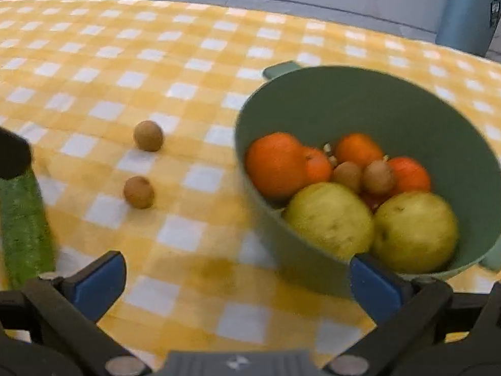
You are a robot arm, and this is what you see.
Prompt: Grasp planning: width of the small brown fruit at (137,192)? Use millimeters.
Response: ~24 millimeters

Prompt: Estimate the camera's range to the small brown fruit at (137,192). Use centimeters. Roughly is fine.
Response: ~28 centimeters

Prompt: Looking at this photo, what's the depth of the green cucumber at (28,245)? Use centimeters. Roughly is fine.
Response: ~23 centimeters

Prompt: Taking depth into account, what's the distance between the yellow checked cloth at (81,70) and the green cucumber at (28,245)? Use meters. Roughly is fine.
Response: ~0.27 meters

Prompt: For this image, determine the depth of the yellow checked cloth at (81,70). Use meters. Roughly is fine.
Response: ~0.43 meters

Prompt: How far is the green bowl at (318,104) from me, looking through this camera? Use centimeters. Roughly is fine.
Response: ~31 centimeters

